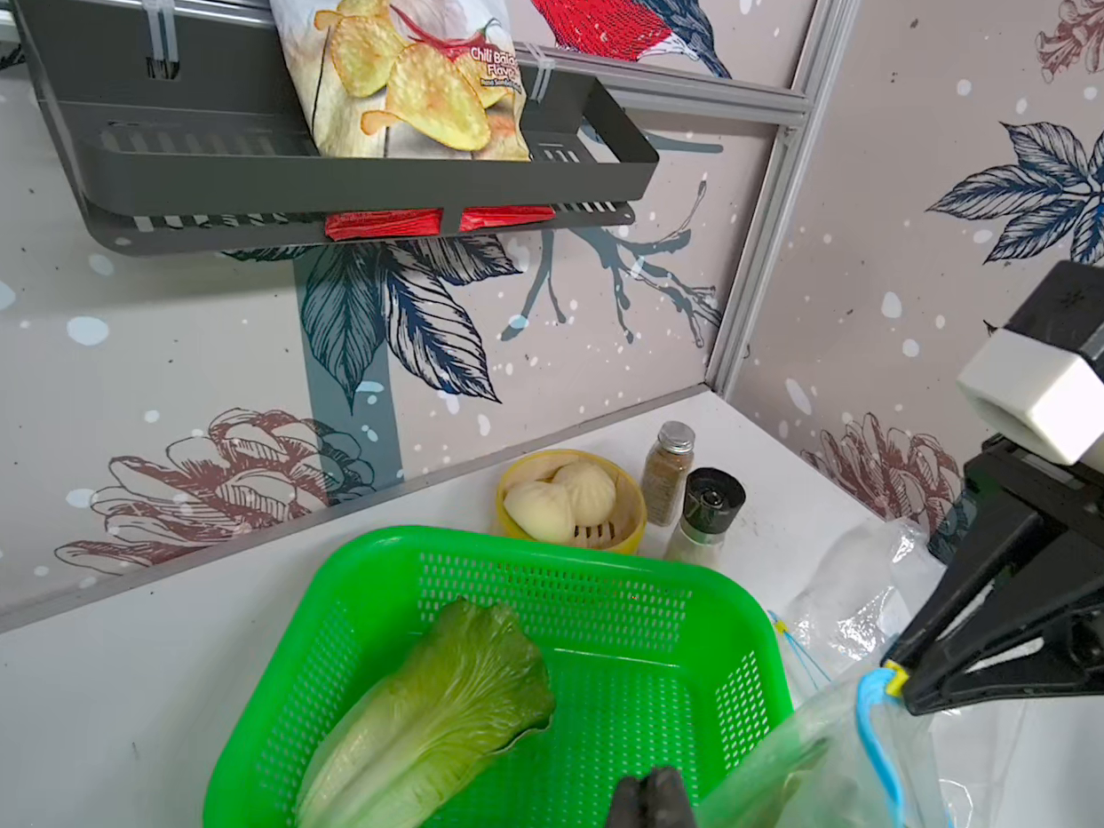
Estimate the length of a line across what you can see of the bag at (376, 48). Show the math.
Real span: about 15.1 cm
Edges: (283, 48), (512, 48)
Span in the image = 512 - 283 = 229 px
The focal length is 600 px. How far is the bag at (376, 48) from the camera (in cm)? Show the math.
Distance = focal length * real span / span in the image = 600 * 15.1 / 229 = 39.6 cm
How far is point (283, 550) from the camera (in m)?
0.592
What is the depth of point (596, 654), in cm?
57.3
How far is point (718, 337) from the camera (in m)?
1.062
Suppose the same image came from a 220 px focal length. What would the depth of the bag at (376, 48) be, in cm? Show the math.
Distance = focal length * real span / span in the image = 220 * 15.1 / 229 = 14.5 cm
